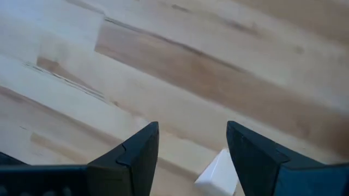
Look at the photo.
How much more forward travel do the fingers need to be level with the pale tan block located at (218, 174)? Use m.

0.064 m

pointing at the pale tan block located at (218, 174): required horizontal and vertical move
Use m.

right 0.037 m, down 0.098 m

